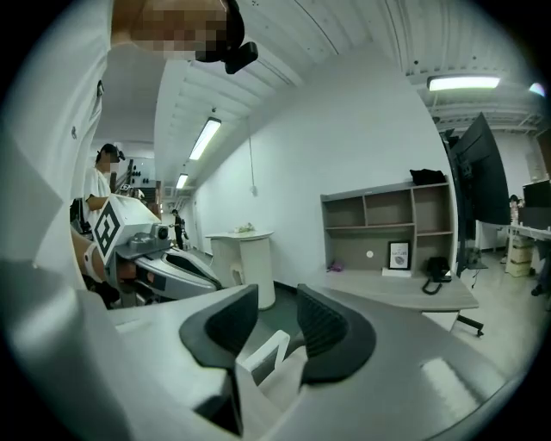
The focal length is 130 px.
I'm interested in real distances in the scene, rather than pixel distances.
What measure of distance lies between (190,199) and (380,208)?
5481 mm

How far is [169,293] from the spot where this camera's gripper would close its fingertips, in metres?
0.113

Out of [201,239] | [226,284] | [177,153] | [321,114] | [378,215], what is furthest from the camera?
[201,239]

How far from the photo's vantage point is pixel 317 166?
1.085 m

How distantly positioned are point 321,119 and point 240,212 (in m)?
1.623

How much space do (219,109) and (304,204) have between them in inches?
76.34

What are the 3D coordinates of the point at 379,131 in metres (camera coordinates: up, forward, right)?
(0.658, 0.692, 0.767)

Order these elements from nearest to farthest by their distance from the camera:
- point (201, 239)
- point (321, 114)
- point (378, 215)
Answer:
point (378, 215) → point (321, 114) → point (201, 239)

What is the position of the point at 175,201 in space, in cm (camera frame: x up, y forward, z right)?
(75.9, 432.6, -390.8)

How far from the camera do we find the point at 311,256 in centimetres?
120.3

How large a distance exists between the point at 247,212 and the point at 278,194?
0.648 m

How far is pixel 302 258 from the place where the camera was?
50.03 inches

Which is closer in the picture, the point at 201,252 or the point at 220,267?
the point at 220,267

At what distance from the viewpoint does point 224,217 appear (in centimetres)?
244.3

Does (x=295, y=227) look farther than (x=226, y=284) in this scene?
No

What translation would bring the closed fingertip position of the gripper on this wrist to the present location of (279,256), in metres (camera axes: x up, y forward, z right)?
(-0.367, 1.387, 0.056)

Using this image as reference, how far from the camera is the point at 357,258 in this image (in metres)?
0.898

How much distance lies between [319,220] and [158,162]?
3.667 metres

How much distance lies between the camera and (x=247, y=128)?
176.8 centimetres

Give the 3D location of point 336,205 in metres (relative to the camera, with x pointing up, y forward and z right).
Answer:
(0.122, 0.989, 0.492)

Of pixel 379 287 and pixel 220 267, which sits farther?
pixel 220 267

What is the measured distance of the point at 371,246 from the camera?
0.827 meters

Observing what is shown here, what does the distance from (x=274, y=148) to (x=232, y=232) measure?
45.44 inches

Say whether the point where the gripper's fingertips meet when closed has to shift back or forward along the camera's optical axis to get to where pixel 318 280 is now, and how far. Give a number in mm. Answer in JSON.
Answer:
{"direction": "forward", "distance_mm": 714}

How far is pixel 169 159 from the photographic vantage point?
7.876 feet

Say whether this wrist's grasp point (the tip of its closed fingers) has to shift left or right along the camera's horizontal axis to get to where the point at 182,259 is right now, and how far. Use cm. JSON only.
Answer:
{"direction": "left", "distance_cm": 13.5}

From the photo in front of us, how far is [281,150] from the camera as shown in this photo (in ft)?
4.404
